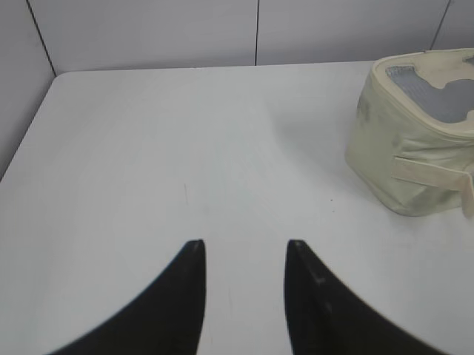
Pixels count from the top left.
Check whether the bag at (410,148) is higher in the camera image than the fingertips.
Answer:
Yes
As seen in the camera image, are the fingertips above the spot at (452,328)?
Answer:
Yes
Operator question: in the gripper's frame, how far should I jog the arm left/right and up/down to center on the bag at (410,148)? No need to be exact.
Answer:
Right by 17 cm and down by 4 cm
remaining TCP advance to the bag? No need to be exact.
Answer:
26 cm
